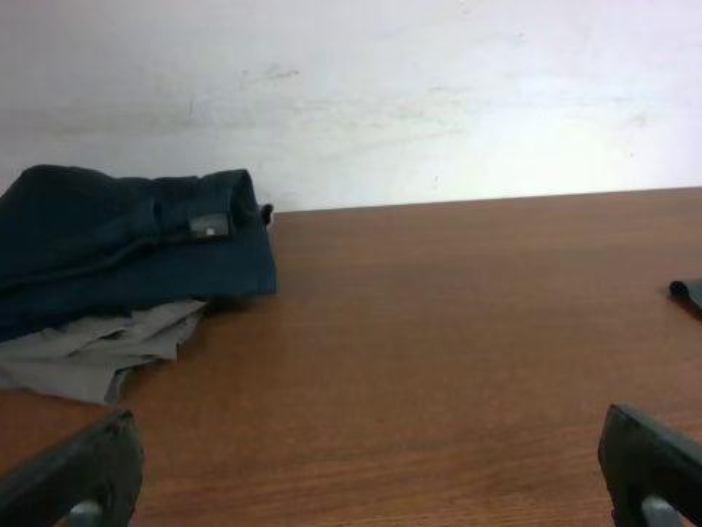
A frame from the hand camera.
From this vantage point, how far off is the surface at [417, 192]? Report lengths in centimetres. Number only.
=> 62.4
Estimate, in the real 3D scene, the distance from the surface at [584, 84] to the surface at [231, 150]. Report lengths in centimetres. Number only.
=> 43.9
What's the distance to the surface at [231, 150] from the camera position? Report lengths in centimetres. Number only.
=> 58.6
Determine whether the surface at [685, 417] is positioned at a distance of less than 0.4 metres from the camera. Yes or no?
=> Yes.
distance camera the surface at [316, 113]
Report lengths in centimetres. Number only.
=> 56.9
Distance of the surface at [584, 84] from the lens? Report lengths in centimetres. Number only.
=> 56.5
